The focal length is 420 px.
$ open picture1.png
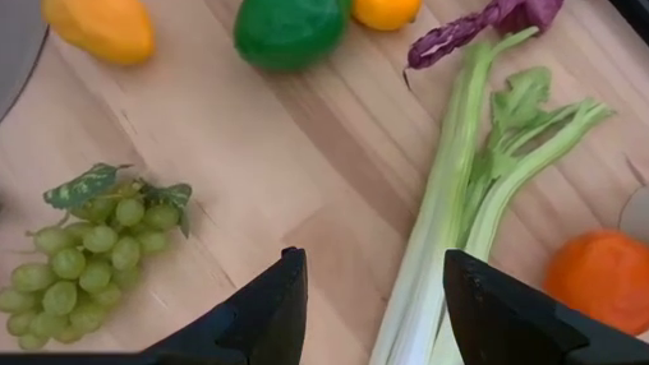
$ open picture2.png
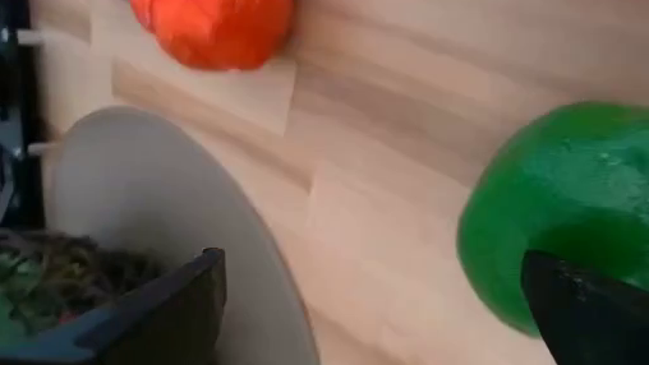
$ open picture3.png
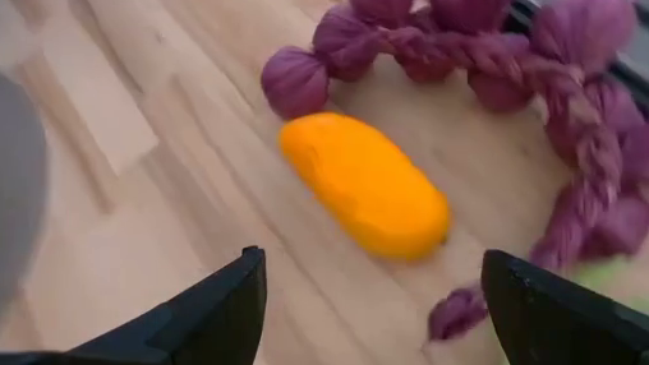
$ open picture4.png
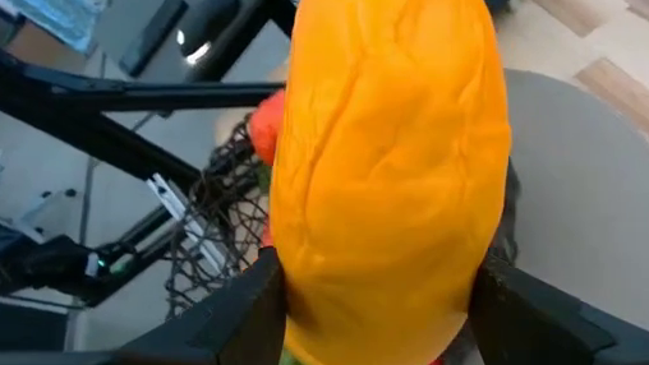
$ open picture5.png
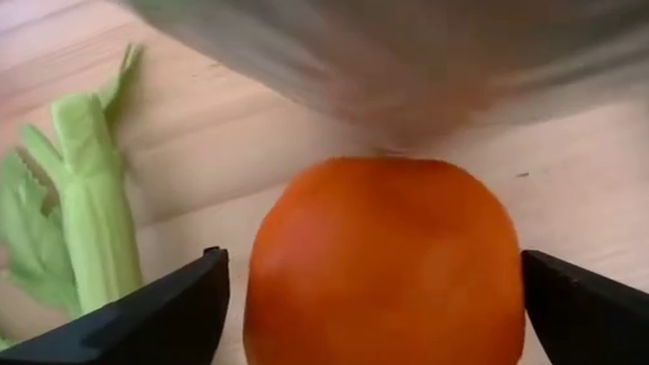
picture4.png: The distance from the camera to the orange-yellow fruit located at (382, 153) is 80 millimeters.
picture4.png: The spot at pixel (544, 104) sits 363 millimeters from the camera.
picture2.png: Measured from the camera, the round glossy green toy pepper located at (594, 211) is 99 millimeters away.
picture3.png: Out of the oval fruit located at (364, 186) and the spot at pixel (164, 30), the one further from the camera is the spot at pixel (164, 30).
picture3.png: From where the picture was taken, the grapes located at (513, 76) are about 235 millimeters away.
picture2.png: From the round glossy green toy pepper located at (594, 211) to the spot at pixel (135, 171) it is 323 millimeters.
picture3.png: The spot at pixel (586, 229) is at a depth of 183 millimeters.
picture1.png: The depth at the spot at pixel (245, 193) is 318 millimeters.
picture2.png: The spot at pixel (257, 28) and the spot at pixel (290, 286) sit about 153 millimeters from each other.
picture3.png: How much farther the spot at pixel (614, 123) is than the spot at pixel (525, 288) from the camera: 131 millimeters.
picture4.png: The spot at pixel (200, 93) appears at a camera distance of 431 millimeters.
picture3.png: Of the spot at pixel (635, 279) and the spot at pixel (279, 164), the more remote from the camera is the spot at pixel (279, 164).
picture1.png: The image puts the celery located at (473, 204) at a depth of 287 millimeters.
